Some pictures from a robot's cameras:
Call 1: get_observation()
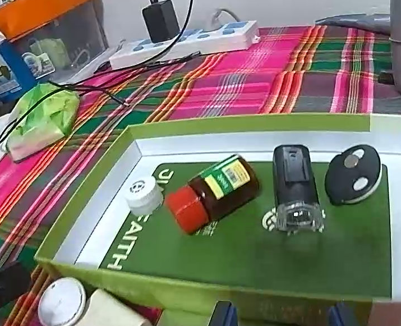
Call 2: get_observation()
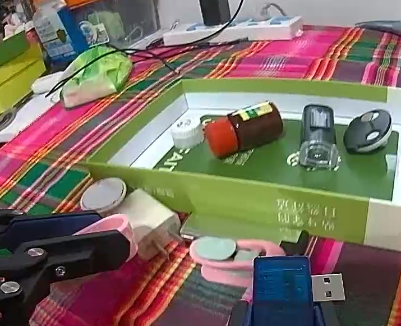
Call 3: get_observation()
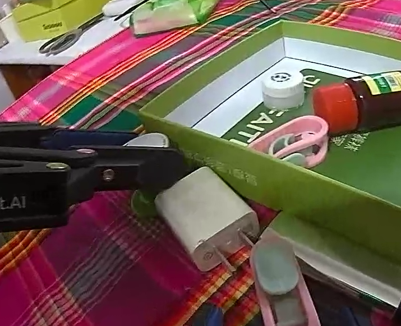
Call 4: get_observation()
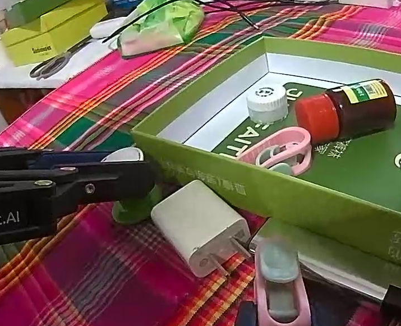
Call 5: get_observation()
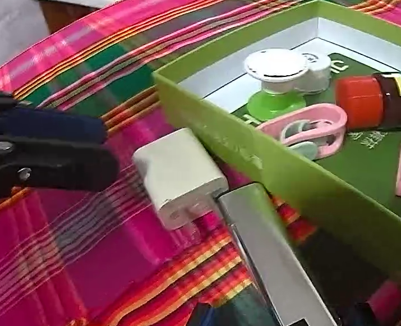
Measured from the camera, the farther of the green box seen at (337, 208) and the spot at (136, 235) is the spot at (136, 235).
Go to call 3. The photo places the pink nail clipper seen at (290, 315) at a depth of 10.7 centimetres.
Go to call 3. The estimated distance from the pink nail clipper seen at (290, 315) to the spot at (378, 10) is 37.5 centimetres.
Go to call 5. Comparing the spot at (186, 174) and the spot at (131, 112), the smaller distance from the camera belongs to the spot at (186, 174).
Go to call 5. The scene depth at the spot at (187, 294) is 13.0 centimetres.
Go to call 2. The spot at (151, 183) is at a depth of 23.0 centimetres.
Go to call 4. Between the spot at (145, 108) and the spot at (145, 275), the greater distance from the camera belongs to the spot at (145, 108).
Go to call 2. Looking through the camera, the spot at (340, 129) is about 27.0 centimetres away.
